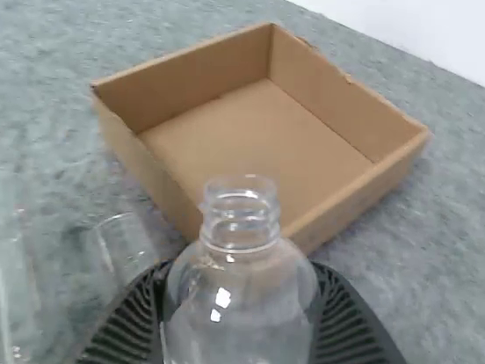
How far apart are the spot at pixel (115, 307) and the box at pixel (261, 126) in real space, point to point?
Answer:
~8.7 inches
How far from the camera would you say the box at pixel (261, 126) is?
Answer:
~11.9 inches
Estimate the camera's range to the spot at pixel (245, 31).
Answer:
~11.7 inches
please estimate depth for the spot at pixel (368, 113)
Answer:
~10.7 inches
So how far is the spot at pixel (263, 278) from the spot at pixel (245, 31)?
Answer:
~9.2 inches
